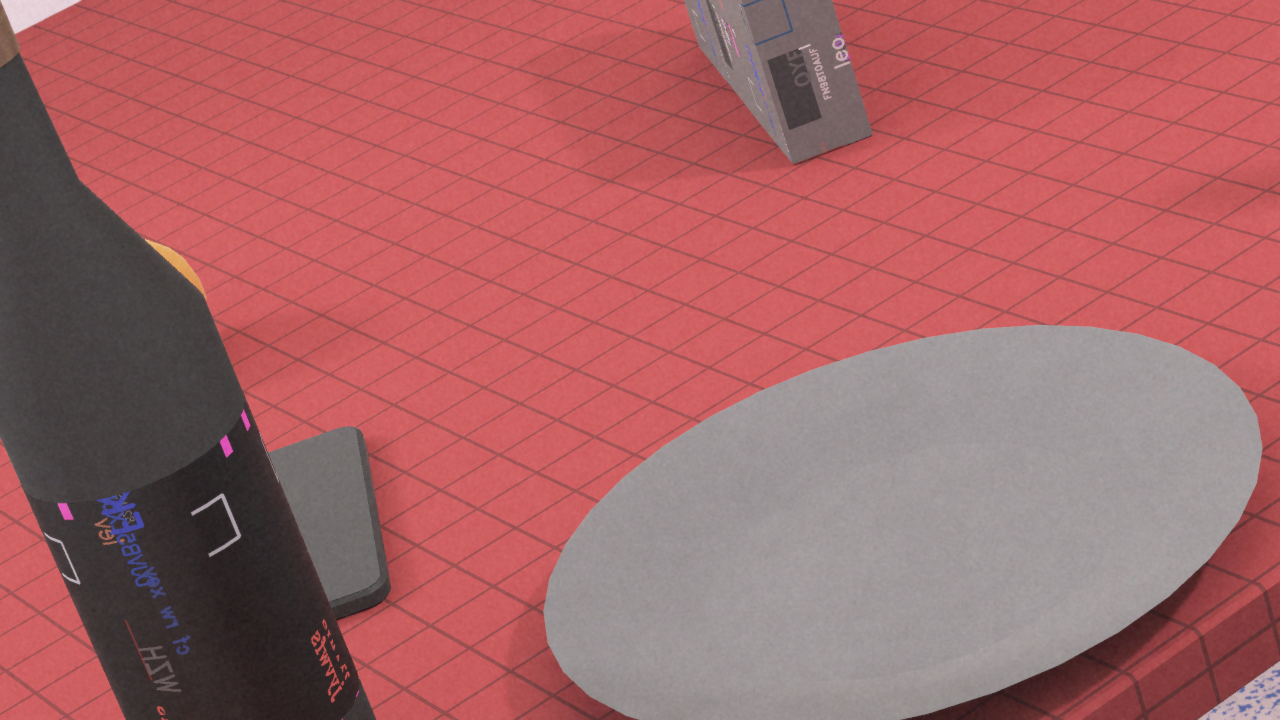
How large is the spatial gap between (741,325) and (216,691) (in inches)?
14.12

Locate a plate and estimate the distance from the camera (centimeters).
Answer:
(904, 528), 119.9 centimeters

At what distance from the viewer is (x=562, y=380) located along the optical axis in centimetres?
139.4

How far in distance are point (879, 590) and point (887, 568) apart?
0.01m

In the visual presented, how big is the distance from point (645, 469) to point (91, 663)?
0.743 feet

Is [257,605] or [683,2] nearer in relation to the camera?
[257,605]

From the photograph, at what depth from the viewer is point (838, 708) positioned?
109.2 centimetres

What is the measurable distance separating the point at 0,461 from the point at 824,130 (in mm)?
386

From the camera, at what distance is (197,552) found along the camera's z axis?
1.08 metres

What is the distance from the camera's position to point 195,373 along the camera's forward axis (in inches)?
42.09

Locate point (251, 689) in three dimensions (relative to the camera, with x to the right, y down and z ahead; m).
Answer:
(-0.124, 0.105, 1.102)

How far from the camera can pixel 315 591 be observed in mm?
1122

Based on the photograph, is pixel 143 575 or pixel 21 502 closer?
pixel 143 575

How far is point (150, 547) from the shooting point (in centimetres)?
107.5

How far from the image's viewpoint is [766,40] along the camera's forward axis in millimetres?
1485

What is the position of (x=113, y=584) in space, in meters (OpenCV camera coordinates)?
(-0.165, 0.071, 1.084)

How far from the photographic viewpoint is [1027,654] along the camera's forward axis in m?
1.09

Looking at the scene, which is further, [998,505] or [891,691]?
[998,505]
